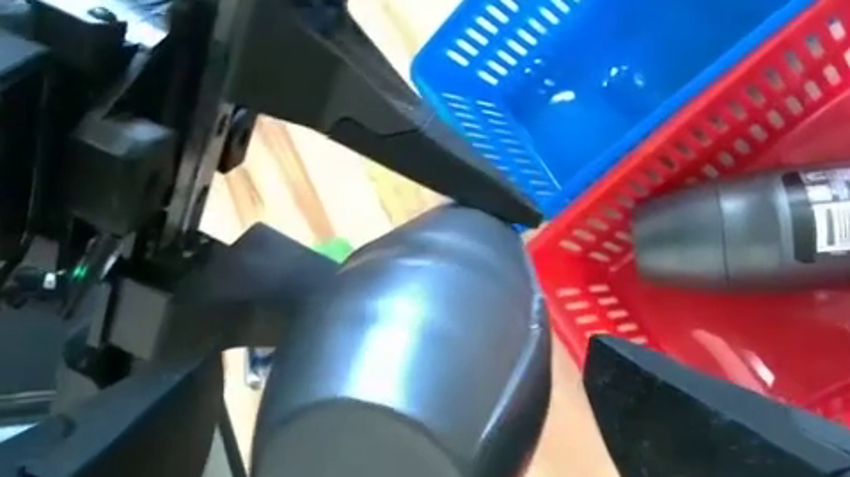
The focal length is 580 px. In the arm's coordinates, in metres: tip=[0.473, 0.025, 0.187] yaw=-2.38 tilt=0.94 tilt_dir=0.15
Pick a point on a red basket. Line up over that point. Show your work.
Red basket: at (824, 101)
Going straight down, the gripper lands at: (735, 355)
Gap right in the image ≈ 0.037 m
Gap up in the image ≈ 0.096 m
Image right, in the arm's axes = (cos(yaw), sin(yaw)) = (cos(-2.38), sin(-2.38)) = (-0.724, -0.690)
Image up, in the arm's axes = (-sin(yaw), cos(yaw)) = (0.690, -0.724)
Move = gap right × image right + gap up × image up = 0.037 × (-0.724, -0.690) + 0.096 × (0.690, -0.724) = (0.039, -0.095) m
New position = tip + move = (0.473, 0.025) + (0.039, -0.095) = (0.512, -0.070) m
Length of the move = √(0.039² + (-0.095)²) = 0.103 m
Lined up before moving (within 0.02 m)? 0.103 ≥ 0.02, so no
